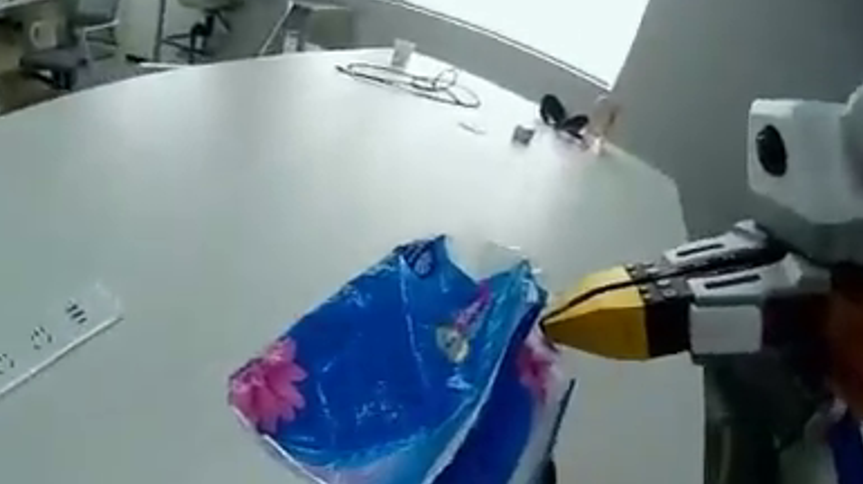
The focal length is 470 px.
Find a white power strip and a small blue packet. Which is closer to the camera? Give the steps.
White power strip: at (32, 346), depth: about 33.1 cm
Small blue packet: at (370, 391), depth: about 15.3 cm
Depths: 15.3 < 33.1
Closer to the camera: small blue packet
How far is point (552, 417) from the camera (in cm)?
17.8
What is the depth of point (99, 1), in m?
2.00
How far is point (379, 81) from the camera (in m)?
1.18
